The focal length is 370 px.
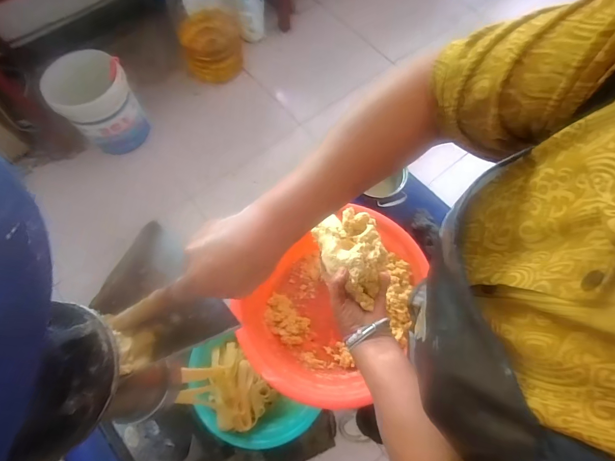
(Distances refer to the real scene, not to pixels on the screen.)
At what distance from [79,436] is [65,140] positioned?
1.726 m

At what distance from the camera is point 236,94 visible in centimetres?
177.1

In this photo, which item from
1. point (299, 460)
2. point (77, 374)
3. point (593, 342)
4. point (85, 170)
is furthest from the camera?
point (85, 170)

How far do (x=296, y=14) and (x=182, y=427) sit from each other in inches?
78.99

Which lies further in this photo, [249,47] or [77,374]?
[249,47]

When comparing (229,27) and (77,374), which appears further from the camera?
(229,27)

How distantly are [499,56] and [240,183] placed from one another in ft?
5.237

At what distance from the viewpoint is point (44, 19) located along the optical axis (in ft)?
5.652

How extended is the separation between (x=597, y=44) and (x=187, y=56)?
1.769 metres

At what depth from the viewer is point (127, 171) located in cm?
163.9

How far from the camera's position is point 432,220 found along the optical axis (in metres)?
0.991

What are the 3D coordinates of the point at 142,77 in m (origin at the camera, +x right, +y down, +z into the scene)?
(-0.759, -0.708, 1.703)

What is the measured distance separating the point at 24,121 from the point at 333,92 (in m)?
1.388

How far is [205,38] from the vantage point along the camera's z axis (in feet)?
5.449

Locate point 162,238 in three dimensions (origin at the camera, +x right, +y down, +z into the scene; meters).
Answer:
(-0.170, 0.009, 0.435)

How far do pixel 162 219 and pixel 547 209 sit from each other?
63.10 inches

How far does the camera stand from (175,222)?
5.348 feet

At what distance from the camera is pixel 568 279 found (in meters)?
0.204

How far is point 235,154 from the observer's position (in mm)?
1813

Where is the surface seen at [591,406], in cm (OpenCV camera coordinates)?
(14.1, 8.8, 18.3)

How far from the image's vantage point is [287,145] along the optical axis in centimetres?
184.3

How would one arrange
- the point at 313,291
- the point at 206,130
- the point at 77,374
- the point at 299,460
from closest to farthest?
the point at 77,374, the point at 313,291, the point at 299,460, the point at 206,130
